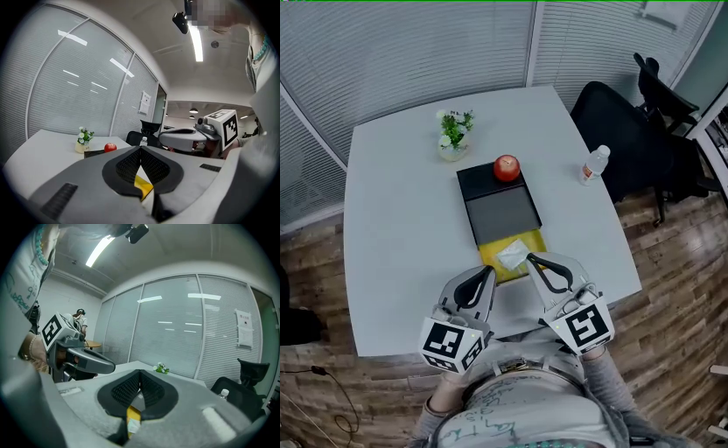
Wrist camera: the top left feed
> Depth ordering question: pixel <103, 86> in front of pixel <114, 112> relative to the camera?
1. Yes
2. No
1. Yes
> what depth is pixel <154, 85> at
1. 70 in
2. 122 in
1. 70 in
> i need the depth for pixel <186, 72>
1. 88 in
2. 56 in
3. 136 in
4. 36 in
1. 88 in
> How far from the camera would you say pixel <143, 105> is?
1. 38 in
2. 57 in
2. 57 in
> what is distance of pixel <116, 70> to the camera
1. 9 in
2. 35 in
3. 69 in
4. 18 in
2. 35 in
